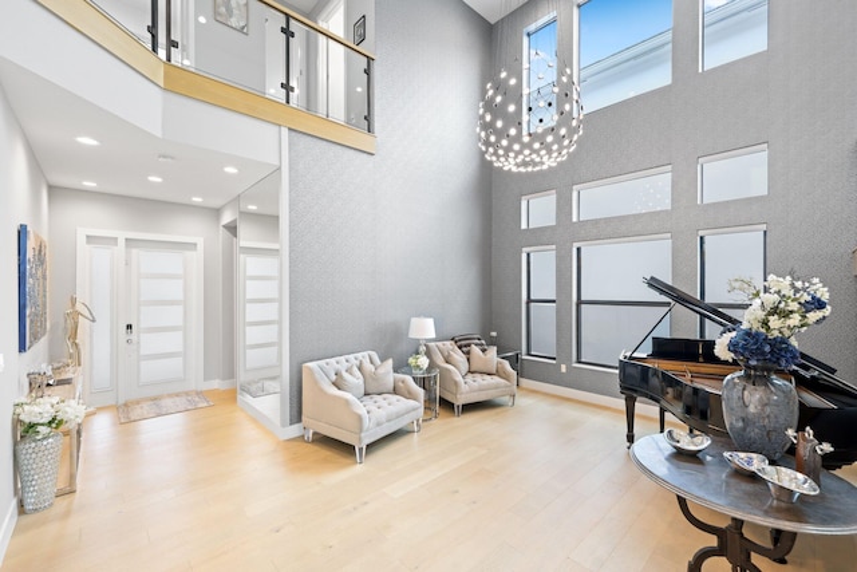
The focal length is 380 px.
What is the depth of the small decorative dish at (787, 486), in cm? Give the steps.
Edges: (755, 472), (820, 490)
Real size ≈ 31.1 cm
Size in pixels = sqrt((820 - 755)^2 + (490 - 472)^2) = 67 px
Distance = focal length * real size / size in pixels = 380 * 31.1 / 67 = 176.4 cm
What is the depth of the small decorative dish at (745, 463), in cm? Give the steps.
Edges: (724, 457), (768, 461)
Real size ≈ 22.9 cm
Size in pixels = sqrt((768 - 724)^2 + (461 - 457)^2) = 44 px
Distance = focal length * real size / size in pixels = 380 * 22.9 / 44 = 197.8 cm
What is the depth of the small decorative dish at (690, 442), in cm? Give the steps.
Edges: (663, 434), (711, 442)
Real size ≈ 28.2 cm
Size in pixels = sqrt((711 - 663)^2 + (442 - 434)^2) = 49 px
Distance = focal length * real size / size in pixels = 380 * 28.2 / 49 = 218.7 cm
